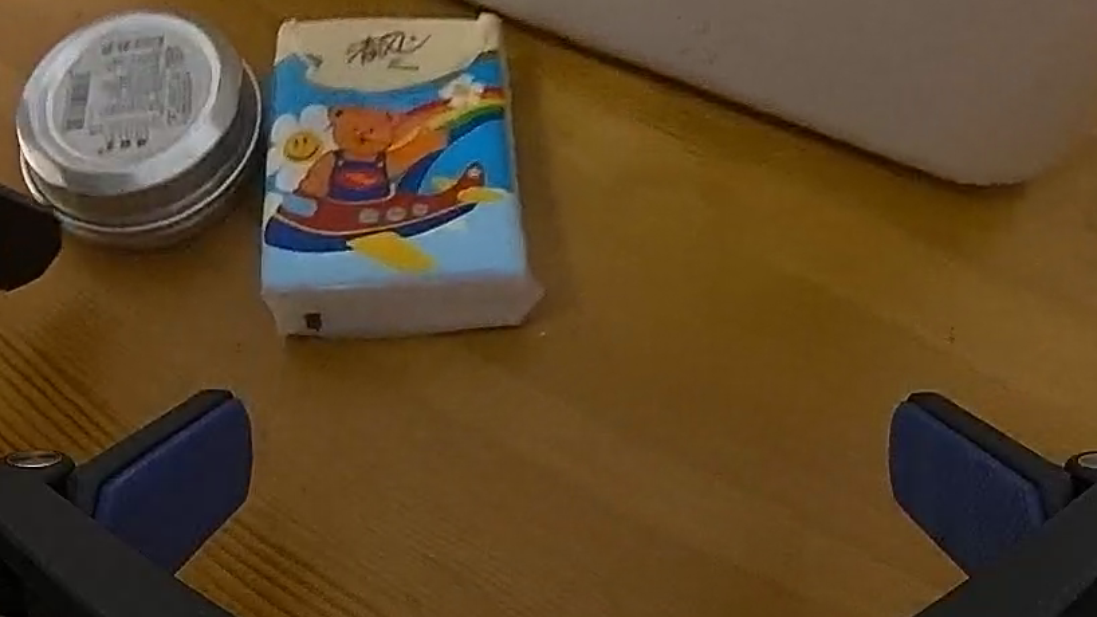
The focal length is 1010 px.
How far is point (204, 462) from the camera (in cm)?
10.8
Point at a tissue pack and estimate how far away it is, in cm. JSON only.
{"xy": [390, 173], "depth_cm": 18.5}
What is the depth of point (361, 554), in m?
0.16
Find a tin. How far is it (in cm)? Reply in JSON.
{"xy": [136, 126], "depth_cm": 18.3}
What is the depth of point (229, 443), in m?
0.11
